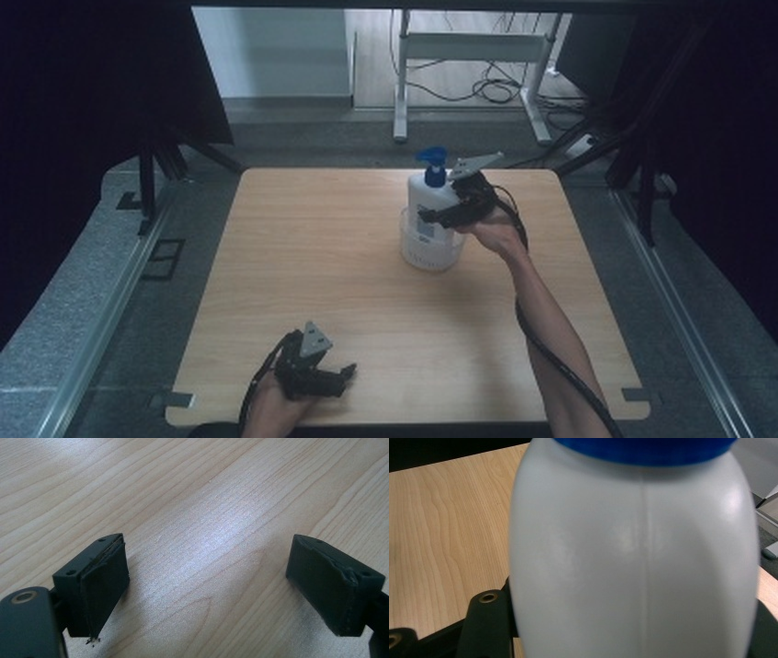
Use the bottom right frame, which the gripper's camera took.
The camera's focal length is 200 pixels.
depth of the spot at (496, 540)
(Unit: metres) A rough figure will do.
0.29
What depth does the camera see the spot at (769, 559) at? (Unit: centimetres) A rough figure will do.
103
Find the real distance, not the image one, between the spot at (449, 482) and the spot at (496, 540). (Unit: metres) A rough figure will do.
0.18
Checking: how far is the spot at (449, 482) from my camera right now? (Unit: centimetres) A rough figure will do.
37
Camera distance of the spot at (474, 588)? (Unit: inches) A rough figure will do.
10
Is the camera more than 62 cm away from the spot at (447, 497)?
no
